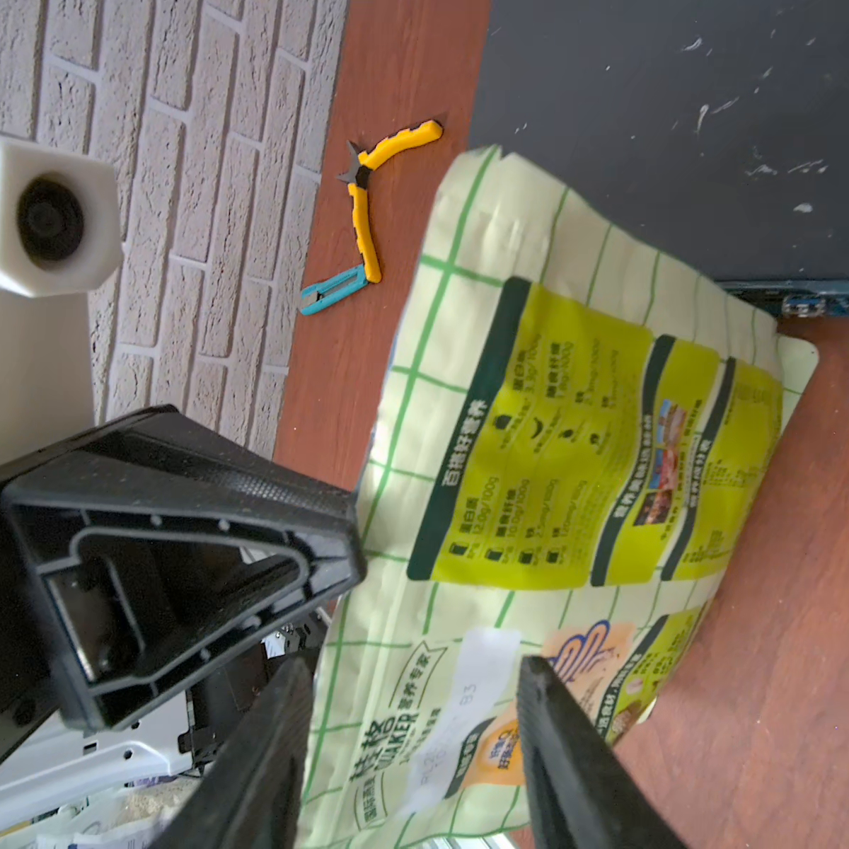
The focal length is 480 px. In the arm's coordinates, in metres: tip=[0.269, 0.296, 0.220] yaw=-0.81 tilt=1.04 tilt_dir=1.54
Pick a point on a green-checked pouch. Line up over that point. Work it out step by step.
Green-checked pouch: pixel (591, 396)
Going straight down, the gripper lands at: (773, 593)
Gap right in the image ≈ 0.008 m (measured in the arm's xy plane; from this camera angle, the point appears left of the landing spot)
Gap up in the image ≈ 0.062 m
Image right, in the arm's axes = (cos(yaw), sin(yaw)) = (cos(-0.81), sin(-0.81)) = (0.689, -0.724)
Image up, in the arm's axes = (-sin(yaw), cos(yaw)) = (0.724, 0.689)
Move = gap right × image right + gap up × image up = 0.008 × (0.689, -0.724) + 0.062 × (0.724, 0.689) = (0.050, 0.037) m
Goal = tip + move = (0.269, 0.296) + (0.050, 0.037) = (0.319, 0.333) m
Distance to move = √(0.050² + 0.037²) = 0.062 m
Lined up before the move (within 0.02 m)? 0.062 ≥ 0.02, so no
